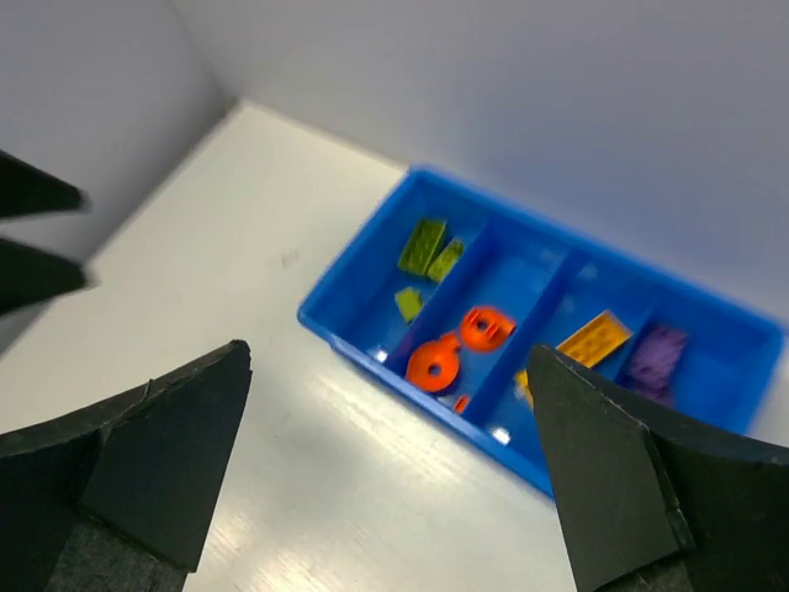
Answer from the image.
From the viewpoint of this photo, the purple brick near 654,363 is 16 in away.
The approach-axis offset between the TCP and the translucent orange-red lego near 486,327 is 8 in.
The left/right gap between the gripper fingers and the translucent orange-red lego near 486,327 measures 3 in right.
